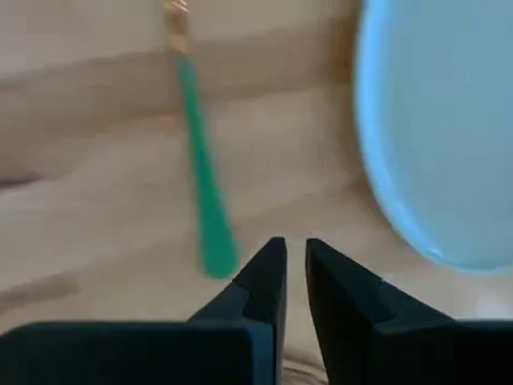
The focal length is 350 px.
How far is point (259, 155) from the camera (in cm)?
18.0
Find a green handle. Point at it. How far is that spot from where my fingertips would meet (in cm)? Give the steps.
Where the fingertips would meet: pixel (300, 256), depth ≈ 11.0 cm
Green handle: pixel (219, 252), depth ≈ 18.6 cm
Ahead = object depth − fingertip depth = 18.6 − 11.0 = 7.6 cm
Right of the fingertips ≈ -3.6 cm
Down from the fingertips ≈ 1.2 cm
Straight-line distance = √(ahead² + right² + down²) = √(7.6² + (-3.6)² + 1.2²) = 8.5 cm
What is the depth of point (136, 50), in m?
0.149
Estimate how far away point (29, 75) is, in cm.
13.8
